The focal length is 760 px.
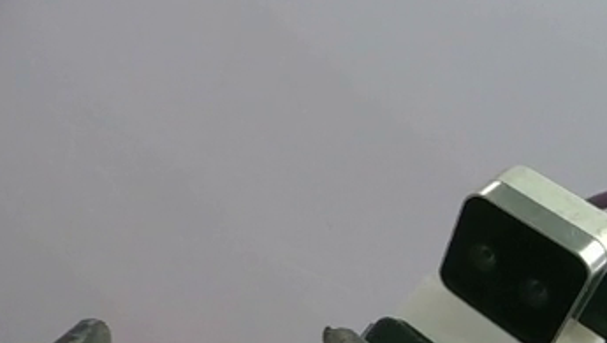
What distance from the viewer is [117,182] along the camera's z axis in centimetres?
76.3

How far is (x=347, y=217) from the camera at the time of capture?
72.1 centimetres

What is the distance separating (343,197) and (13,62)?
0.37m

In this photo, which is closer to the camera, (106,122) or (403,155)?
(403,155)

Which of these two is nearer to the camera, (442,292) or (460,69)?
(442,292)

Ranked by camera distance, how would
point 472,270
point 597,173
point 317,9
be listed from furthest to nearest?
point 317,9 > point 597,173 > point 472,270

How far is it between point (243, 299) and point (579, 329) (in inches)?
20.96

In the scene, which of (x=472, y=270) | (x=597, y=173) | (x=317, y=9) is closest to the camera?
(x=472, y=270)

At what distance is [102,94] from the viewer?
76.6cm

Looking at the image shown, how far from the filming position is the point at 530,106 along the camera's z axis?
0.69m

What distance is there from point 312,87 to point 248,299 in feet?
0.70

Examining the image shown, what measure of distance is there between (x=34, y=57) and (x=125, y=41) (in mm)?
104

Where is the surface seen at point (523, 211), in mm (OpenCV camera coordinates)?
(61, 12, 219)

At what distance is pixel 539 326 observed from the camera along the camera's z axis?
0.23 metres

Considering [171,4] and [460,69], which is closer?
[460,69]

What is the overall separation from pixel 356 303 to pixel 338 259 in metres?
0.04

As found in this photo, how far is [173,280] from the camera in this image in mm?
751

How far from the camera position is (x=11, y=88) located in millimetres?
784

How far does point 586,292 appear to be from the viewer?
0.705 feet

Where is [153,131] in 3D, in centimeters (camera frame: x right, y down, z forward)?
(-15.0, -4.0, 75.6)

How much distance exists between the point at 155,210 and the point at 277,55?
19.3cm

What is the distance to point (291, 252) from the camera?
28.72 inches

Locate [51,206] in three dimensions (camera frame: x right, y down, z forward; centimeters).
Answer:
(-26.4, 3.7, 77.6)
